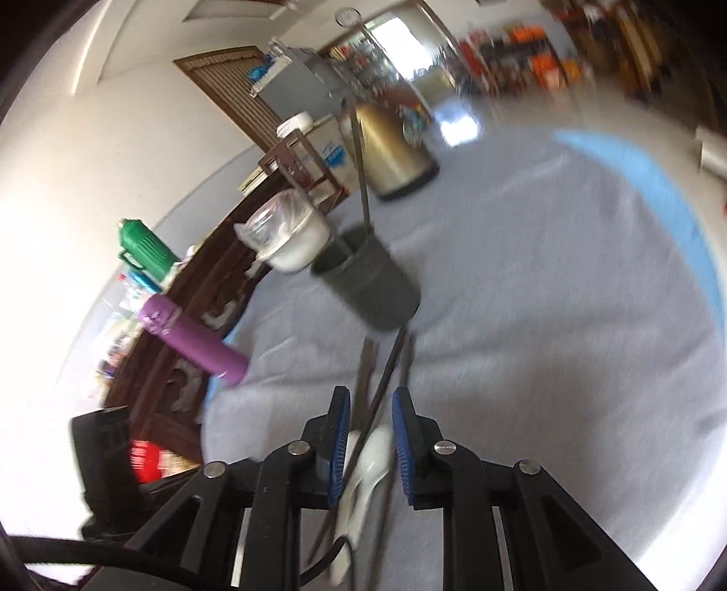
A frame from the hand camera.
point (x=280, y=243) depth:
53.2 centimeters
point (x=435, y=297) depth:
29.1 centimeters
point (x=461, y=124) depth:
252.3 centimeters
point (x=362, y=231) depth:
26.8 centimeters
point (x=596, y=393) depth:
13.5 centimeters
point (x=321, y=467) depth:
7.8 centimeters
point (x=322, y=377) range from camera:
32.0 centimeters
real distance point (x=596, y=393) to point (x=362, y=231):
24.8 centimeters
